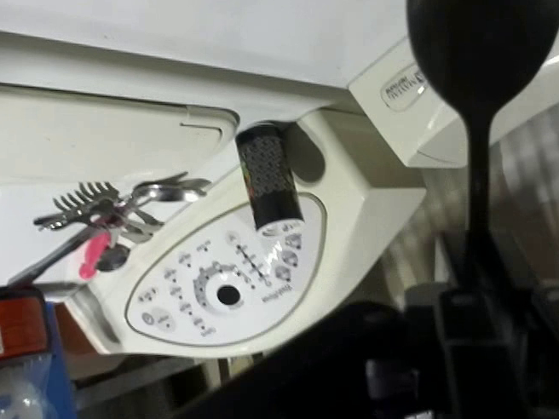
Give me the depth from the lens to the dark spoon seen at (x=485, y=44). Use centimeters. ~14.4cm
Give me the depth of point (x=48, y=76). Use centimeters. ~39.7cm
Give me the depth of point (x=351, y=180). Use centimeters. ~55.0cm
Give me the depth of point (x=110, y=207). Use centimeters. ~60.6cm
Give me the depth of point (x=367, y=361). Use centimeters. ~10.9cm
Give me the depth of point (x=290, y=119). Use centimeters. ~54.9cm
